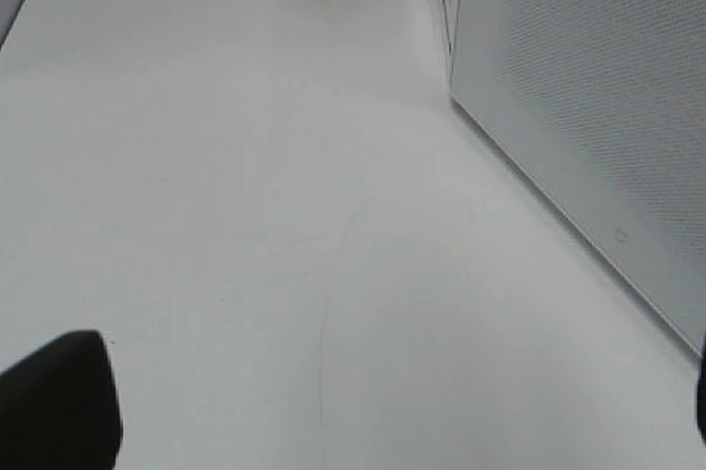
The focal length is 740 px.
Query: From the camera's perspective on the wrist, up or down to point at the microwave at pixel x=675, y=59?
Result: up
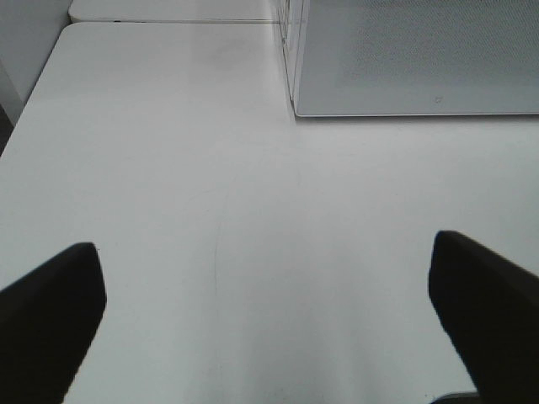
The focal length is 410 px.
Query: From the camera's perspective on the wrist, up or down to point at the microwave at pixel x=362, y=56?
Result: up
